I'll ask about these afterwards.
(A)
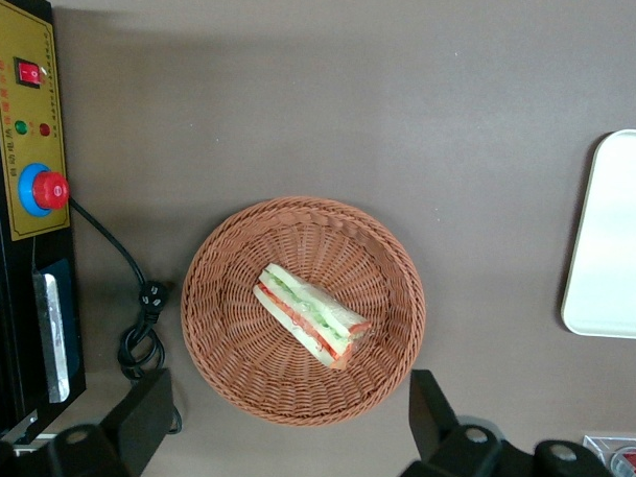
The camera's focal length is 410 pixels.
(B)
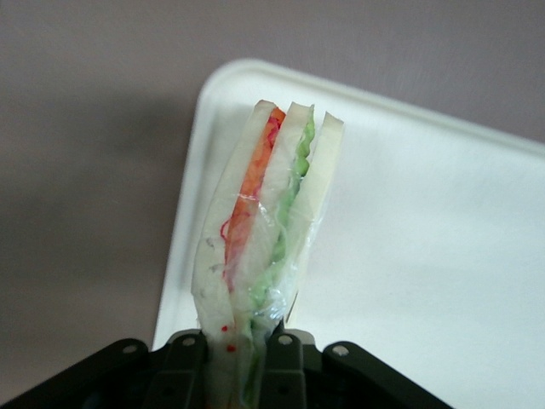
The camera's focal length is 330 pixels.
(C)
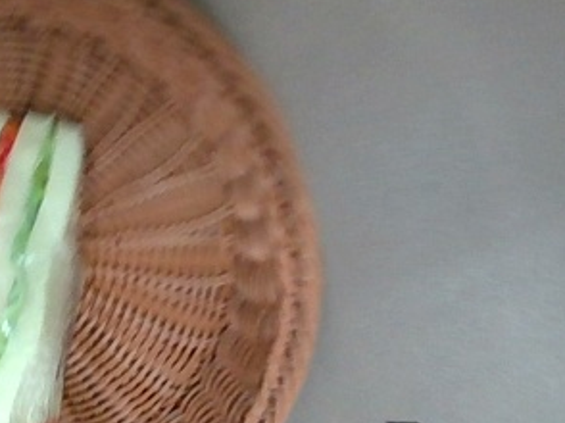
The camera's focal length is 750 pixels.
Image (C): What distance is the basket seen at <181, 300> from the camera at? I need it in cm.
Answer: 35.9 centimeters.
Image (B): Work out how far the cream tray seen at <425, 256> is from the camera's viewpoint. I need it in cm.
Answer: 26.0 centimeters.
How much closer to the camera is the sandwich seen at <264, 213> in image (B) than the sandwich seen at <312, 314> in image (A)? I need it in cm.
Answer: 31.5 centimeters.
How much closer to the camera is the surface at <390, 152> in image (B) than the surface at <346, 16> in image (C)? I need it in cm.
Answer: 10.5 centimeters.
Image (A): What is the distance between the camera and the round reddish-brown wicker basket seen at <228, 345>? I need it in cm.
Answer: 53.2 centimeters.
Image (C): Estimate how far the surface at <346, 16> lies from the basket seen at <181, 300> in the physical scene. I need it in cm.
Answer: 15.4 centimeters.
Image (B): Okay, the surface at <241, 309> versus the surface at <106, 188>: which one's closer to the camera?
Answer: The surface at <241, 309>.
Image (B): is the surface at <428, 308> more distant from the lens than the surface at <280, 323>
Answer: Yep.
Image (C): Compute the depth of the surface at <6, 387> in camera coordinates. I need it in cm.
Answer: 27.0 centimeters.
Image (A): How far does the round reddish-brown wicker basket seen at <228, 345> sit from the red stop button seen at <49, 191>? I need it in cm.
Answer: 27.3 centimeters.
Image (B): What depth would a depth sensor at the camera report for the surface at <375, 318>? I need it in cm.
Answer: 27.4 centimeters.
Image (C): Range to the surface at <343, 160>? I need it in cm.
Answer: 35.5 centimeters.
